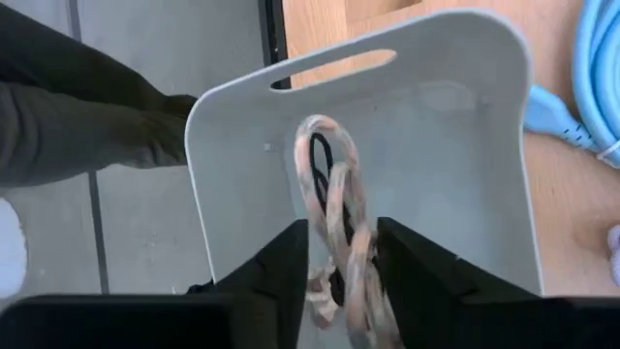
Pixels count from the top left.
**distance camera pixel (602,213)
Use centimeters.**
Approx. 16 centimeters.

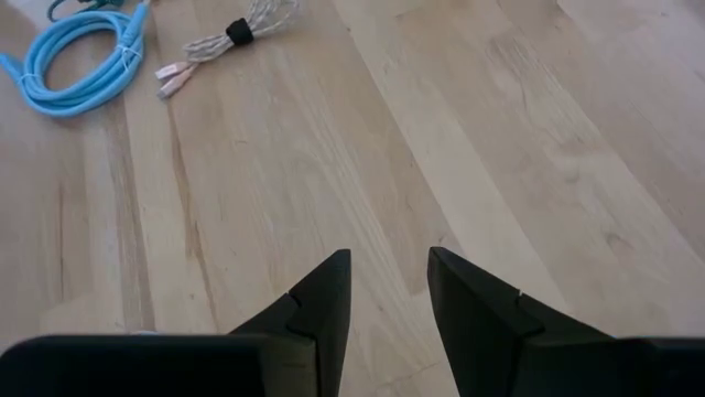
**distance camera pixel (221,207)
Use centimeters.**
Approx. 30 centimeters.

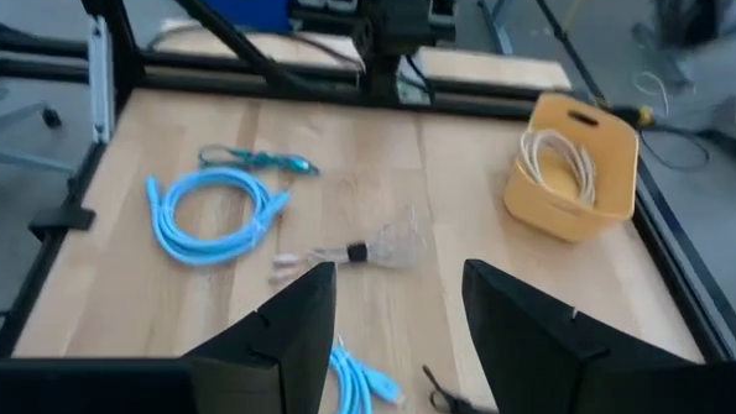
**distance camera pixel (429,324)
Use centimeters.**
Approx. 44 centimeters.

